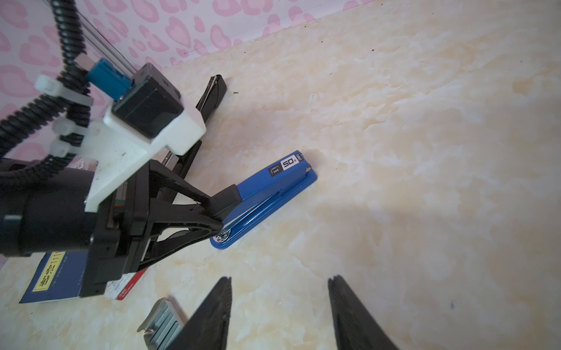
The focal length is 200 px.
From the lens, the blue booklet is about 31.2 centimetres away.
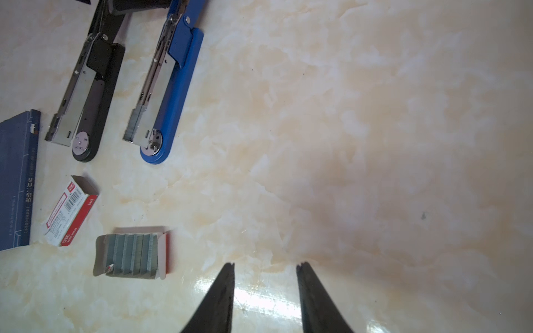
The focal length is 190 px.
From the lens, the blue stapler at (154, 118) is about 19.2 centimetres away.
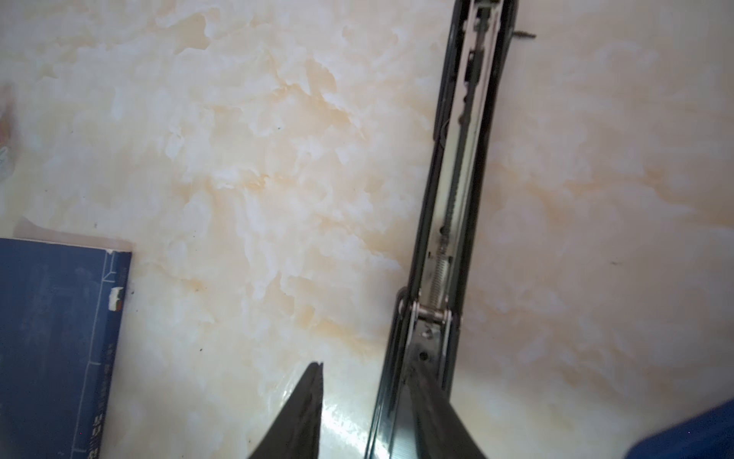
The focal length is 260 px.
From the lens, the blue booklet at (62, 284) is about 17.5 centimetres away.
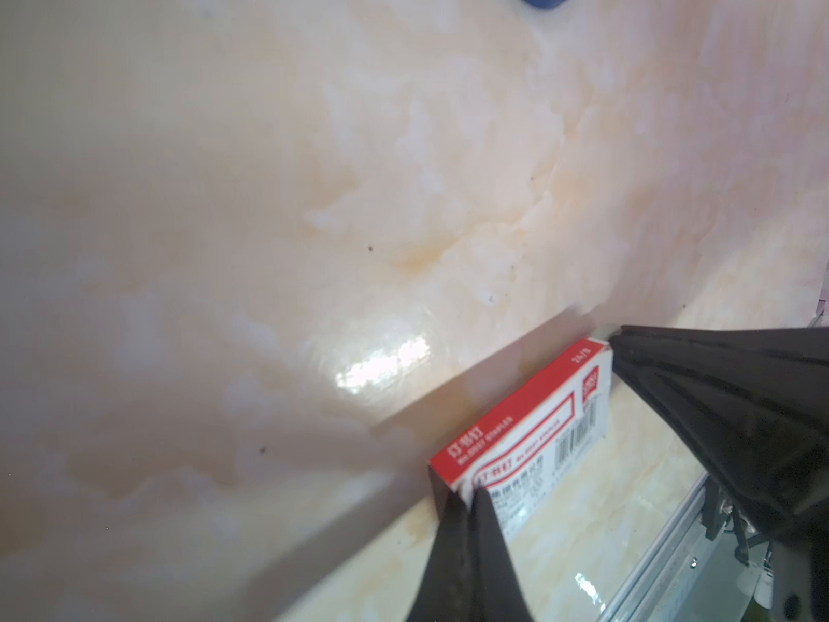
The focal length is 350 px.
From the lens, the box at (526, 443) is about 10.0 centimetres away.
